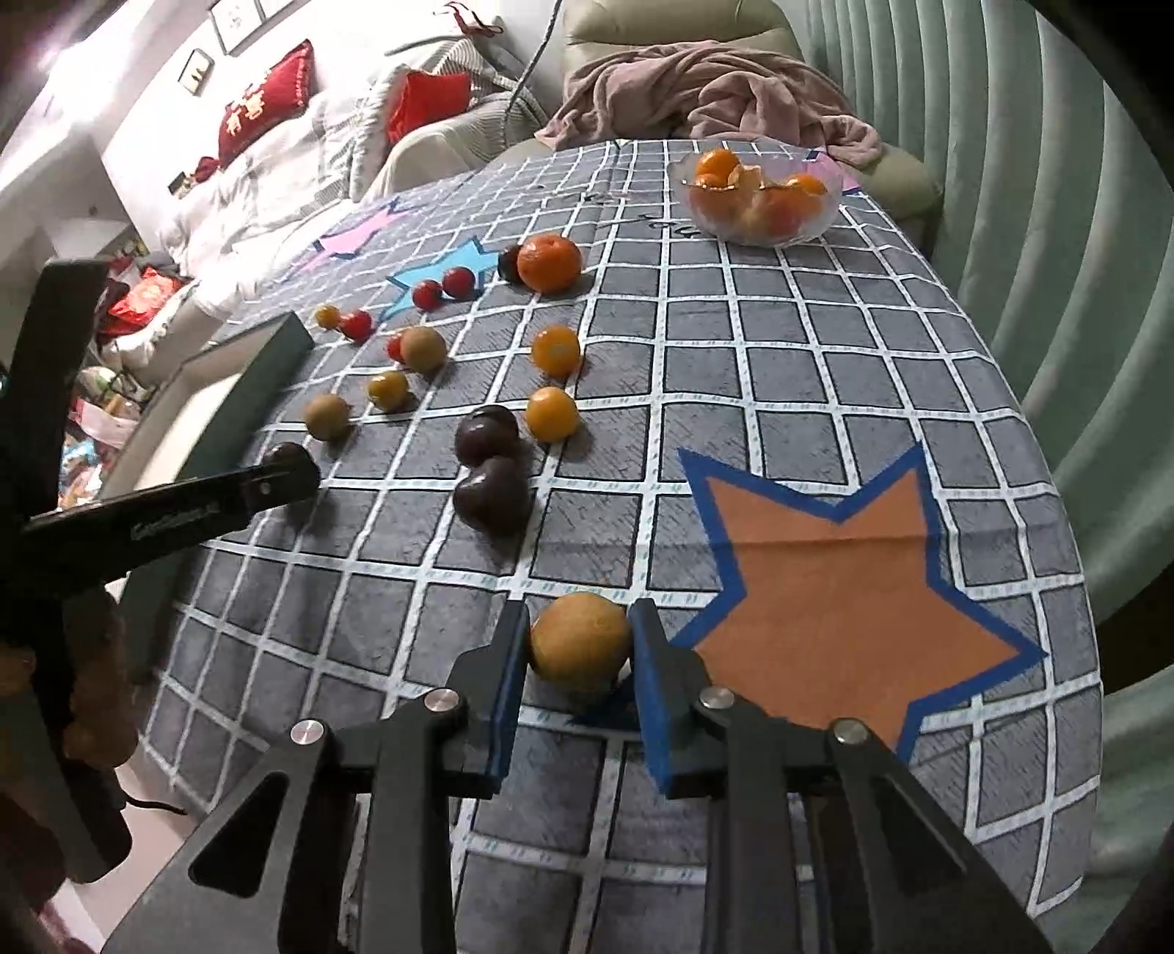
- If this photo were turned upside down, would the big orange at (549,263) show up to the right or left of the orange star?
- right
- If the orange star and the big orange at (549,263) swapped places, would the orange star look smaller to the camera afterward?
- yes
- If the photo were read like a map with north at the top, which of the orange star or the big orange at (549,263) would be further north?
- the big orange
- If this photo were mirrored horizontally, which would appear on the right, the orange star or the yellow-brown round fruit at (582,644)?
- the yellow-brown round fruit
